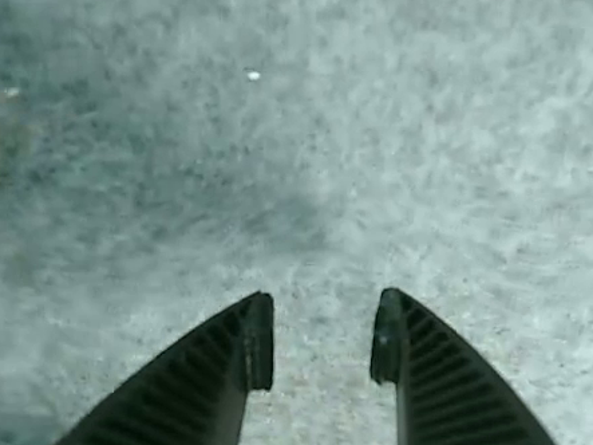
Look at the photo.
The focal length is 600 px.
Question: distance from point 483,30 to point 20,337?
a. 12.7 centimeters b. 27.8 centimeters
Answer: a

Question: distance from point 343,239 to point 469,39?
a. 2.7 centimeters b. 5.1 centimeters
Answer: b

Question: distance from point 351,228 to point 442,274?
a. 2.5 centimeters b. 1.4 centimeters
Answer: a

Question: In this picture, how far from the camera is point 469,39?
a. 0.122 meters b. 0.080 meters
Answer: a

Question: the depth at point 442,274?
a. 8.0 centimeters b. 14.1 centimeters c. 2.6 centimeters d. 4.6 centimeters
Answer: b

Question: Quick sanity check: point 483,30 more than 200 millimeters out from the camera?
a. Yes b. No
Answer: b

